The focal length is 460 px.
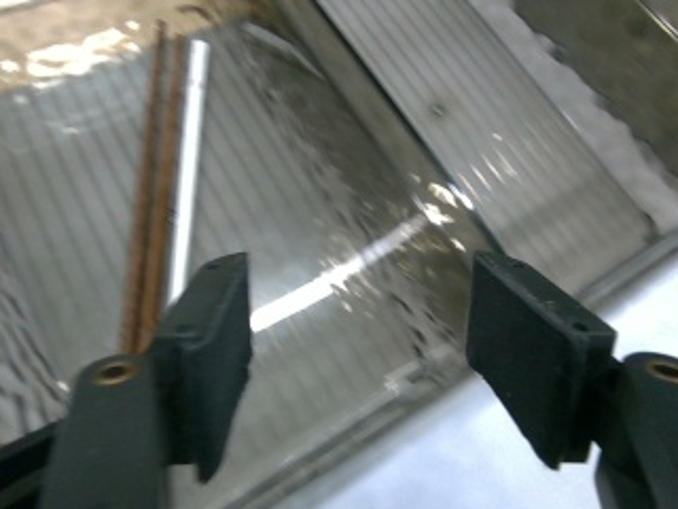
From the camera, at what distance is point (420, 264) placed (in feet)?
0.789

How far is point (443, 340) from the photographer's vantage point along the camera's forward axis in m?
0.229

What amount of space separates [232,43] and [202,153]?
0.077 metres

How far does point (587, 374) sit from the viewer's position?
0.231ft

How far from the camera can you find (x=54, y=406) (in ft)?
0.585

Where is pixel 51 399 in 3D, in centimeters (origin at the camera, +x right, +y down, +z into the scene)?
(-11.4, 5.8, 17.8)

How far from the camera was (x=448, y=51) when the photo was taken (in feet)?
0.975

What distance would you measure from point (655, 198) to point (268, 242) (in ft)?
0.774

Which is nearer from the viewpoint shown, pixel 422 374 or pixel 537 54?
pixel 422 374

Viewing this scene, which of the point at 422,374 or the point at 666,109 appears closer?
the point at 422,374

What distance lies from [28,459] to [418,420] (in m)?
0.181

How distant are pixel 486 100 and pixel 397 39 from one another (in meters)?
0.069

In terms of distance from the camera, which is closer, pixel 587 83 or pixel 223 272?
pixel 223 272

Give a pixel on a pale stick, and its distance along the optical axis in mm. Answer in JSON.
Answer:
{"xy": [189, 160], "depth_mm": 240}

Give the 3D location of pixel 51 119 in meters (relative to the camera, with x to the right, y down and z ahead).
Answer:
(-0.152, -0.071, 0.236)

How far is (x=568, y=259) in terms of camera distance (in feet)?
0.844

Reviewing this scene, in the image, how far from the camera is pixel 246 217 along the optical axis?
0.234m

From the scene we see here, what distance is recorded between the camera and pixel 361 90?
0.615ft
